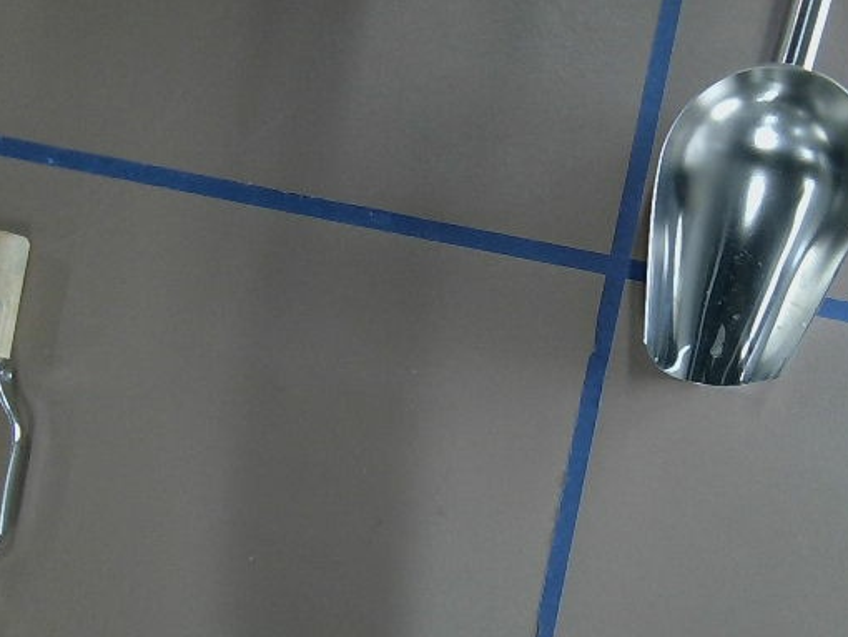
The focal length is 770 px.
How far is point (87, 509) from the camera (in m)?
0.383
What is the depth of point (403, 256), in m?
0.382
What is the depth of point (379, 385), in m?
0.384
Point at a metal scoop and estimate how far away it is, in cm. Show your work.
Position in the image: (767, 170)
Endpoints: (681, 377), (819, 42)
Size in the image = √((819 - 681)² + (377 - 42)²) = 362 px
Actual size ≈ 18.0 cm
Distance from the camera = focal length · actual size / size in the image = 770 · 18.0 / 362 = 38.3 cm
